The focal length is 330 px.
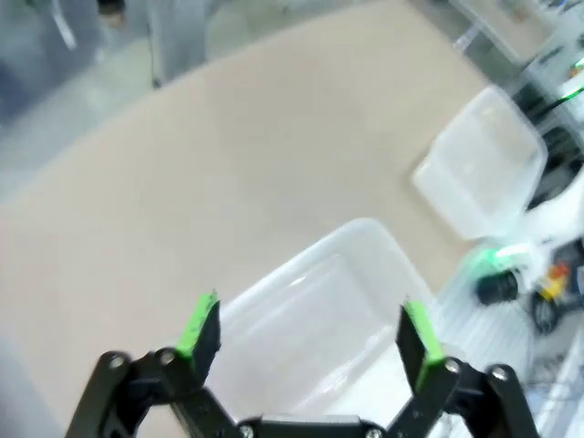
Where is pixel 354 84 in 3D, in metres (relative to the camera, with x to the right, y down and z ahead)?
(0.128, -0.284, 0.626)

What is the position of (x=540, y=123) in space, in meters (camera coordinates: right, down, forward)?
(1.347, -0.542, 1.374)

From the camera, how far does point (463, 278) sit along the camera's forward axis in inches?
28.79

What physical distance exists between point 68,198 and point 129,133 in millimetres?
149

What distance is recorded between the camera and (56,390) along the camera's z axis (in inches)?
14.01

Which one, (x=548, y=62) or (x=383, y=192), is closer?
(x=383, y=192)

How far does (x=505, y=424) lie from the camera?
0.215 ft

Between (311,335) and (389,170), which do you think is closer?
(311,335)

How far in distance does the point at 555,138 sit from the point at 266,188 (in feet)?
6.313

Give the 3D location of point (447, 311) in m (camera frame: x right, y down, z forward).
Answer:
(0.365, 0.206, 0.699)

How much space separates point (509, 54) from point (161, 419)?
187.8 centimetres

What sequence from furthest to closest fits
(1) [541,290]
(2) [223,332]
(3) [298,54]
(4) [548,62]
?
(4) [548,62] → (1) [541,290] → (3) [298,54] → (2) [223,332]

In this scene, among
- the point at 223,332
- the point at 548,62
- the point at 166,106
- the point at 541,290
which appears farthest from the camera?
the point at 548,62

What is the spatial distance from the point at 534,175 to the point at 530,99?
1.278 meters

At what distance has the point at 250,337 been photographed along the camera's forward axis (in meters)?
0.452

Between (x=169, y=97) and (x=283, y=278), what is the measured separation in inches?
14.66

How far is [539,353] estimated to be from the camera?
72.3 cm

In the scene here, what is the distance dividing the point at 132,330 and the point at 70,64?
1.774 meters

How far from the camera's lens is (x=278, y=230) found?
50.8cm

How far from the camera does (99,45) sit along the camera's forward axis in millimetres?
1491

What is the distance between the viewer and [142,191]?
47.9 cm

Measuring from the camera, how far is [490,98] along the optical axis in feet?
2.169

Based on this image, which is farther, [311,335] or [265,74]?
[265,74]
